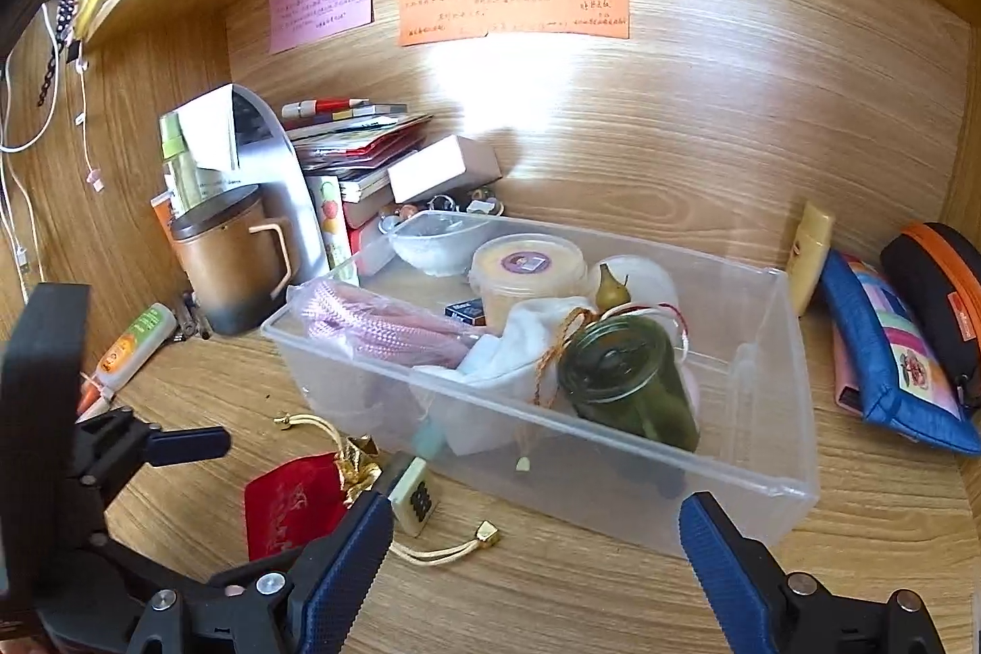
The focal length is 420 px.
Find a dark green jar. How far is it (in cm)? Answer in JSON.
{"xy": [617, 369], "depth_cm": 13.3}
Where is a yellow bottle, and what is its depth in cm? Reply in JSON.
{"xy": [816, 228], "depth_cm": 25.5}
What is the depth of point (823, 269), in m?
0.28
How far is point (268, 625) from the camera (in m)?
0.06
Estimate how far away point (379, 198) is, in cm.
32.0
